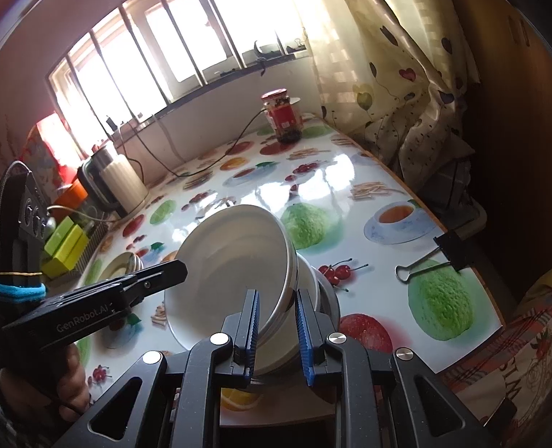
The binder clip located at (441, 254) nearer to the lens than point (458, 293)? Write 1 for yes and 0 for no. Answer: 0
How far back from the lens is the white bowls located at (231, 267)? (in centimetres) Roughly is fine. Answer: 17
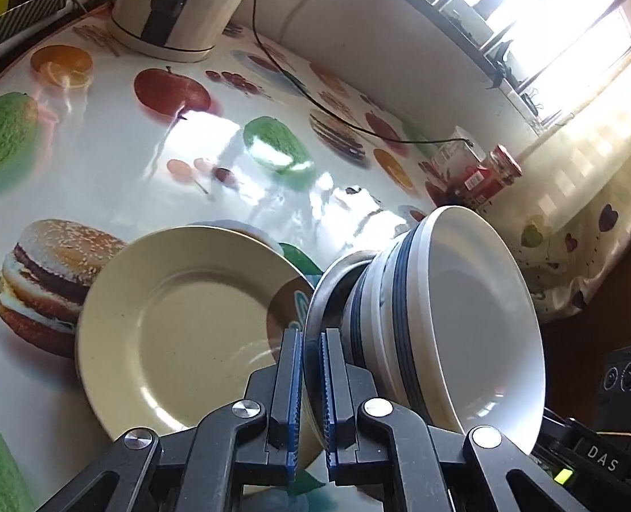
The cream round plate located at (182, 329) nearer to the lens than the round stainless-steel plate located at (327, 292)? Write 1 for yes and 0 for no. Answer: 0
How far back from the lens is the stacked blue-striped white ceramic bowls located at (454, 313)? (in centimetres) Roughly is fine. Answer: 15
